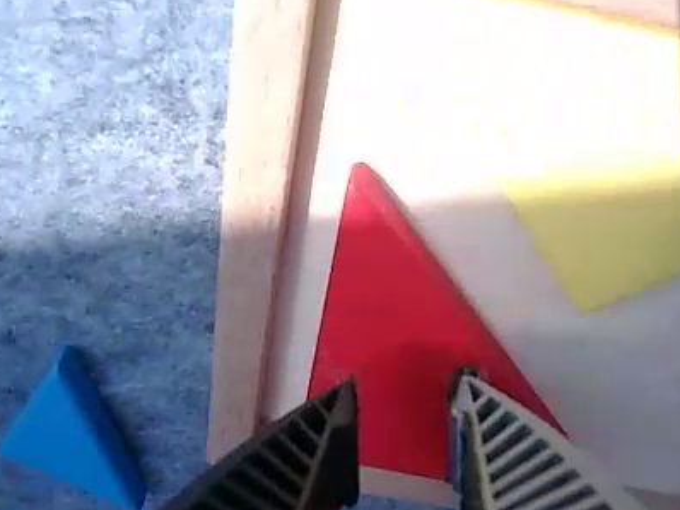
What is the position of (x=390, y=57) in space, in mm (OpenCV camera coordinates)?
(8, -29, 116)

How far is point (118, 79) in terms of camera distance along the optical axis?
5.04 inches

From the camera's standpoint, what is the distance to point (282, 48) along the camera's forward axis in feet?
0.382

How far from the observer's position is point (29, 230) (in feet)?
0.486

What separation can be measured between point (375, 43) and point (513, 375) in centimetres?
7.0

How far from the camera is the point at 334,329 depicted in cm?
14.6

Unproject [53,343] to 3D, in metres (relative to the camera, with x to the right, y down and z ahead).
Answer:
(-0.059, 0.018, 0.165)

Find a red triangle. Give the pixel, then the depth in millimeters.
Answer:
[398,343], 145 millimeters

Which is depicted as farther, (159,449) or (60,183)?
(159,449)

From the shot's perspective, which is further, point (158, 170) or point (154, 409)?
point (154, 409)

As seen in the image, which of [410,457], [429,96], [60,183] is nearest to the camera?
[429,96]

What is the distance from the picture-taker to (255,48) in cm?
11.5

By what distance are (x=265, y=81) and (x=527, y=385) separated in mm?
78

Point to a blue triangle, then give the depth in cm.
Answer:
[76,426], 16.7 cm

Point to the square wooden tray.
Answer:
[253, 223]

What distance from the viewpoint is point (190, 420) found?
0.573 feet

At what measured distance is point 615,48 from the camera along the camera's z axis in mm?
109

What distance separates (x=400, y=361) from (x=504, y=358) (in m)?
0.020

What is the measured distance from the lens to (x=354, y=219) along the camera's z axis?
0.131 m

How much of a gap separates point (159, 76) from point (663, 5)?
7.6 cm
